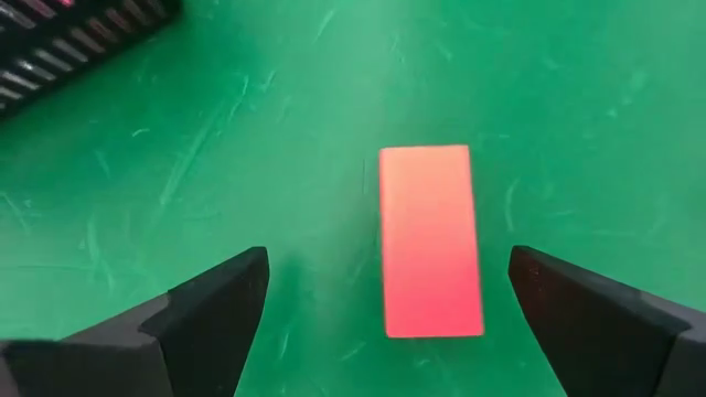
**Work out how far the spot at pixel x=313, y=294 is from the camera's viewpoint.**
About 13.2 cm

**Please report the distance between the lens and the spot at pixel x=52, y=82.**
About 14.2 cm

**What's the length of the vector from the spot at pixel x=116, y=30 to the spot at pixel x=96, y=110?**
About 3.3 cm

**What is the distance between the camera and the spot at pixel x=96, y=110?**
About 14.6 cm

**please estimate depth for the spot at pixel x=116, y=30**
About 13.8 cm

